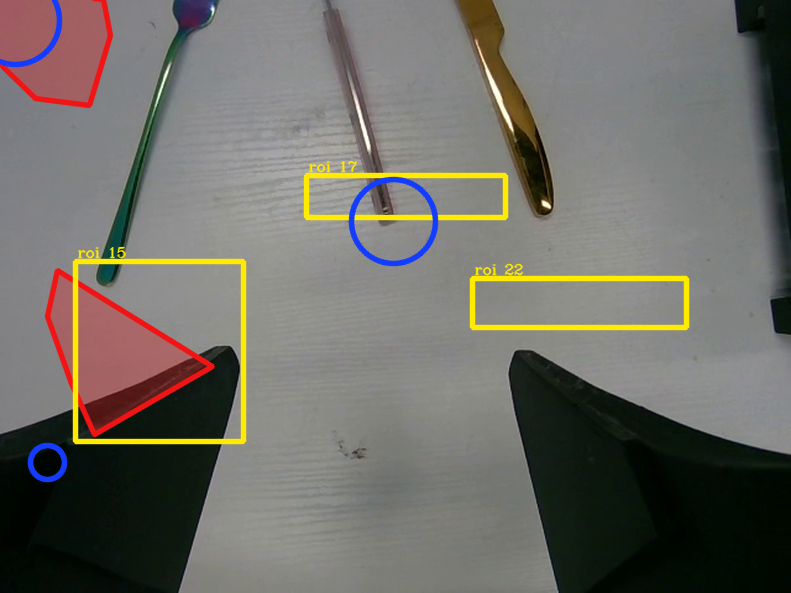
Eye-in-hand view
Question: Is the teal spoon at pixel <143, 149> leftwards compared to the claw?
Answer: Yes.

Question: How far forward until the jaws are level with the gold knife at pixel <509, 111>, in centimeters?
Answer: 16.7 centimetres.

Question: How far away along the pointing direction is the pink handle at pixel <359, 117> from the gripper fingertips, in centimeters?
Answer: 16.6 centimetres.

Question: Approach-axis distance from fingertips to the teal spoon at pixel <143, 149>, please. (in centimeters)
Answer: 15.6 centimetres.

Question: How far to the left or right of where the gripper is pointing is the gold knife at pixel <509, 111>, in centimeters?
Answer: Right: 7.0 centimetres.

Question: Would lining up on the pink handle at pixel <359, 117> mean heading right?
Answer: No.

